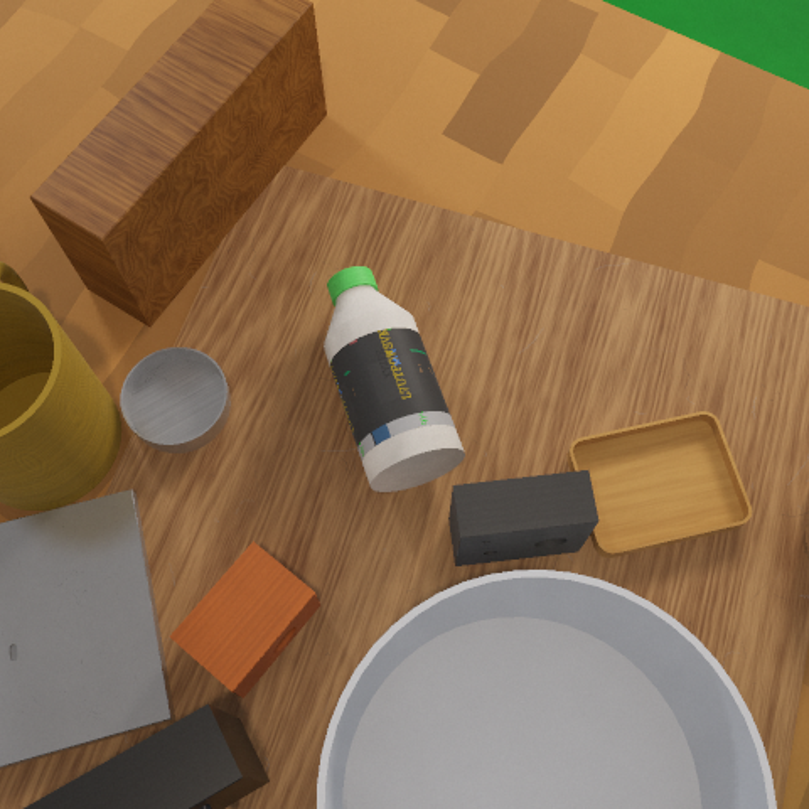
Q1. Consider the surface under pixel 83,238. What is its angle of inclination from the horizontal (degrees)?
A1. 89

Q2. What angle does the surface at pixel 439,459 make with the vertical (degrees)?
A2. 0

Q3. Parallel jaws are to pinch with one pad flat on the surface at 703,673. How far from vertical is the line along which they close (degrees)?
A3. 90

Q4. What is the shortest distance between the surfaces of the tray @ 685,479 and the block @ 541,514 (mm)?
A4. 6

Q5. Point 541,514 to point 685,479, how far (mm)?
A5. 124

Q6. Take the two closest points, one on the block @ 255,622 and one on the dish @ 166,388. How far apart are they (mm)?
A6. 79

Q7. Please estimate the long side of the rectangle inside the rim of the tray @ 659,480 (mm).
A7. 92

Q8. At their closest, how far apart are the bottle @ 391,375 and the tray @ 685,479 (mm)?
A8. 67

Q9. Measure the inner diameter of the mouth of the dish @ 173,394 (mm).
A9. 63

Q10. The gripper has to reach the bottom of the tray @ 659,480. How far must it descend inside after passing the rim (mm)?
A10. 10

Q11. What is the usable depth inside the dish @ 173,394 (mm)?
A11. 15

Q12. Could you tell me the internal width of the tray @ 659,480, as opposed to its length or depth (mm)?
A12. 70

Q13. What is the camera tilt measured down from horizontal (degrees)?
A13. 68

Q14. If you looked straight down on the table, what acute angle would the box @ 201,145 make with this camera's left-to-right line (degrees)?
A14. 57

